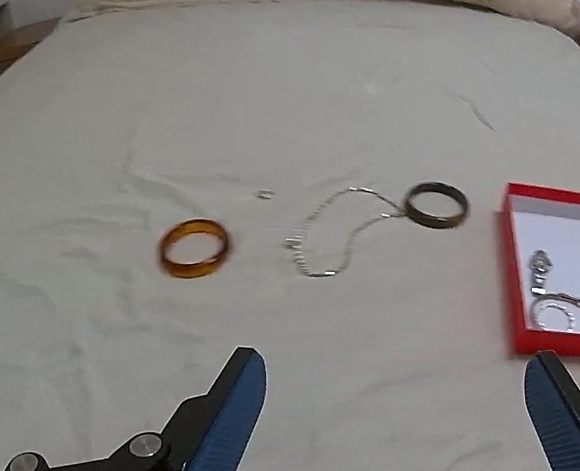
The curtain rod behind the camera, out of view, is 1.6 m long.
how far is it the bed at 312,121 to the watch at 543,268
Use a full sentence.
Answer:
A straight line from the bed at 312,121 to the watch at 543,268 would be 39.0 cm long.
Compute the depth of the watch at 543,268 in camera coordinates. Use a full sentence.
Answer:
The distance between the lens and the watch at 543,268 is 39.6 cm.
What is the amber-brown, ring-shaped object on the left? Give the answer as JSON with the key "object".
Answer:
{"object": "bangle"}
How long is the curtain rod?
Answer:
1.6 m
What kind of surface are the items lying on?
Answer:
They are lying on a pale, slightly wrinkled cloth that looks like a bed sheet.
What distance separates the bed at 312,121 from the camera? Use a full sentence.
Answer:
From the viewpoint of this photo, the bed at 312,121 is 64.9 cm away.
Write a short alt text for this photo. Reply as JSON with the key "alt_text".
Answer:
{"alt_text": "Jewelry laid out on a pale cloth, with an open red box at the right and gripper fingers in the foreground"}
